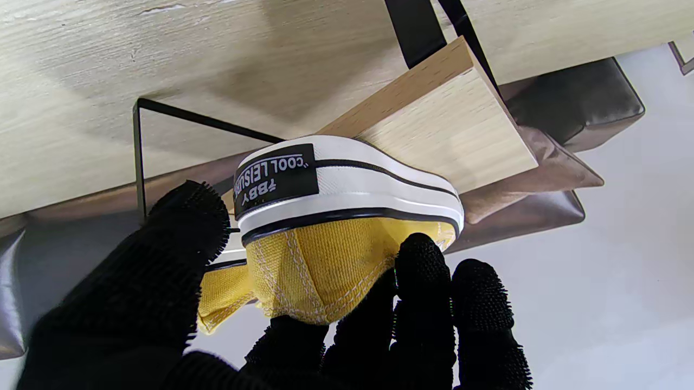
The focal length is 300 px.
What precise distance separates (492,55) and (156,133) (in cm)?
39.7

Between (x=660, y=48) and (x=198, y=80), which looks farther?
(x=660, y=48)

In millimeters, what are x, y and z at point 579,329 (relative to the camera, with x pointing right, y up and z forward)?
(280, -142, 341)

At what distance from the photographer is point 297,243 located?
3.71 inches

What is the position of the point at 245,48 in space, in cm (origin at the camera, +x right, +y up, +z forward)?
(-8.3, 14.1, 26.3)

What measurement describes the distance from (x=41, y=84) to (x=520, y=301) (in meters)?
0.534

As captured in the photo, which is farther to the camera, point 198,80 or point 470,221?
point 470,221

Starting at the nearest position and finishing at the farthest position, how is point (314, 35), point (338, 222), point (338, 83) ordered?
point (338, 222), point (314, 35), point (338, 83)

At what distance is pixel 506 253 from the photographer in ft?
1.218

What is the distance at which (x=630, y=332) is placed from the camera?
0.332m

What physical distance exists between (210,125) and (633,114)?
0.528 meters

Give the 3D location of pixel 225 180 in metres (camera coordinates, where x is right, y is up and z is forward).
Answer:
(-0.173, 0.041, 0.450)

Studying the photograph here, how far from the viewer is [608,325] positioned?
0.337 meters

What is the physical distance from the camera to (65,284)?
0.445 m

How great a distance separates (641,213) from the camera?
354 millimetres

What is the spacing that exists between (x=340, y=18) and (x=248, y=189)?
0.224 m

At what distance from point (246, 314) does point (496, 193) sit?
37.2 cm

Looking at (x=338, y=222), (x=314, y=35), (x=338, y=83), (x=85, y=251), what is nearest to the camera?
(x=338, y=222)

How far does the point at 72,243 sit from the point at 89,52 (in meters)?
0.360

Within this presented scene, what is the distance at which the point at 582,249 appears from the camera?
358 millimetres

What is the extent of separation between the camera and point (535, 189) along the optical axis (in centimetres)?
36.9

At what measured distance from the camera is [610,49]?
0.359 metres

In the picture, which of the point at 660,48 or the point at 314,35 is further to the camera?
the point at 660,48
